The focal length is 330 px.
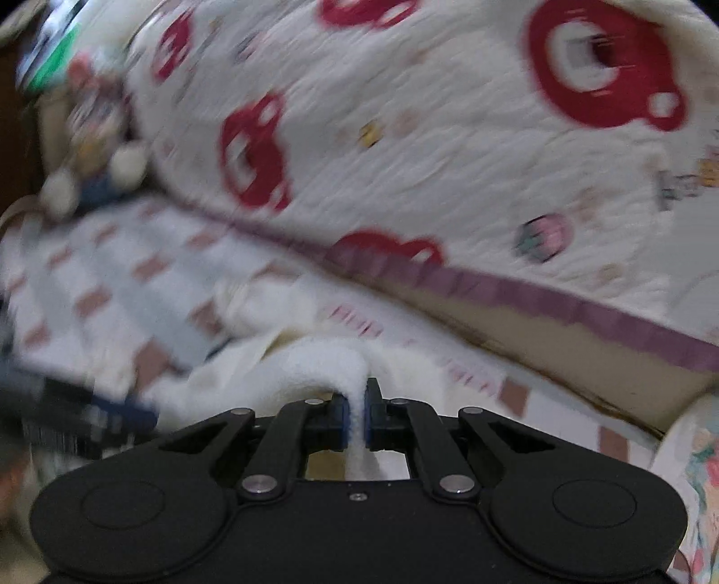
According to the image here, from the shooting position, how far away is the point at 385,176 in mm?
478

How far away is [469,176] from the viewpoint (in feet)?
1.35

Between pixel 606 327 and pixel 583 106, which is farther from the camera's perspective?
pixel 606 327

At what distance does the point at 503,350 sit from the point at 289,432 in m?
0.48

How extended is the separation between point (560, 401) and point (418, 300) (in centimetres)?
28.3

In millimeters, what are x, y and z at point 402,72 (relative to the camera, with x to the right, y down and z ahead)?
(66, -341, 388)

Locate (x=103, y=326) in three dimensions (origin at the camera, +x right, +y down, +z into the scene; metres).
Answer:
(-0.383, 0.024, 0.398)

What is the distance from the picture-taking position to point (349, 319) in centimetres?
49.9

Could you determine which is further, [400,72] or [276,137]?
[276,137]

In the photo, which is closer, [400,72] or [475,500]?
[475,500]

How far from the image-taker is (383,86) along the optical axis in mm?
411

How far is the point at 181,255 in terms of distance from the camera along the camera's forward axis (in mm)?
573

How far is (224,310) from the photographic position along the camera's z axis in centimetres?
42.3

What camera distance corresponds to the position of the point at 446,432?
0.08m

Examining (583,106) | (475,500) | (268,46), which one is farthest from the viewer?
(268,46)

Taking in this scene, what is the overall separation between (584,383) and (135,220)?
1.01 m

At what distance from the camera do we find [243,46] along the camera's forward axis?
494 mm

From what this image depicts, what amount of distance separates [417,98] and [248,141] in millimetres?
354

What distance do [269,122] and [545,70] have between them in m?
0.47

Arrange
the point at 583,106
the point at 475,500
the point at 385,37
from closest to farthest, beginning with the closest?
the point at 475,500 < the point at 583,106 < the point at 385,37

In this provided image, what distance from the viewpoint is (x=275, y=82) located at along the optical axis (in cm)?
49.0

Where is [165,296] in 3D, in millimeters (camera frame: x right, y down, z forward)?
(-310, -23, 478)

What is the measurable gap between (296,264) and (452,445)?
55.7 cm
